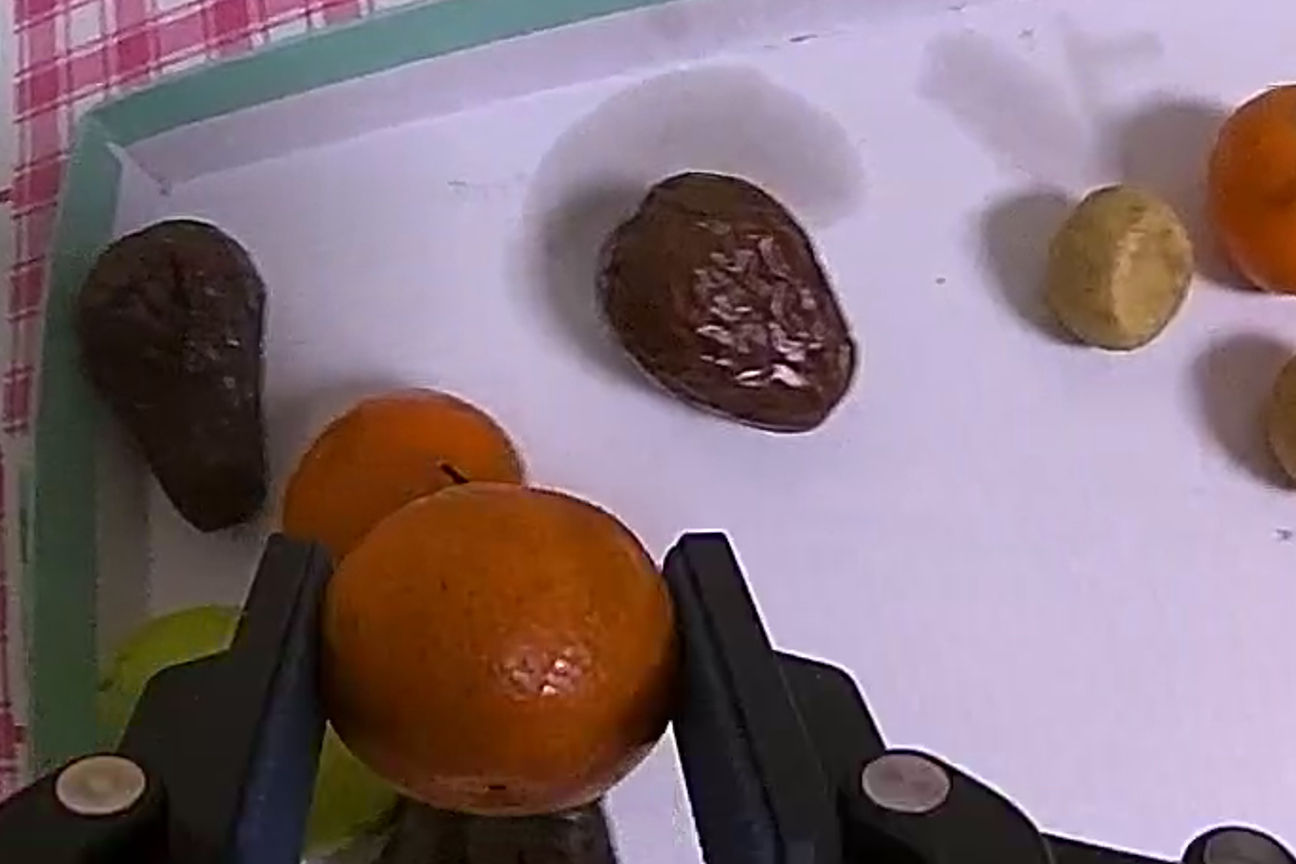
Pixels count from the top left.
Q: If you set the small dull yellow-brown fruit at 1116,254 next to the orange at 495,630 on a table, which would be smaller?
A: small dull yellow-brown fruit
Q: Taking the small dull yellow-brown fruit at 1116,254 as the reference, is the orange at 495,630 closer or farther from the camera's point of view?
A: closer
Q: Answer down or up: on screen, which way is the small dull yellow-brown fruit at 1116,254 from the orange at 495,630?
A: up
Q: Which way, left or right, should the small dull yellow-brown fruit at 1116,254 be dragged across the image to reach the orange at 495,630?
A: left
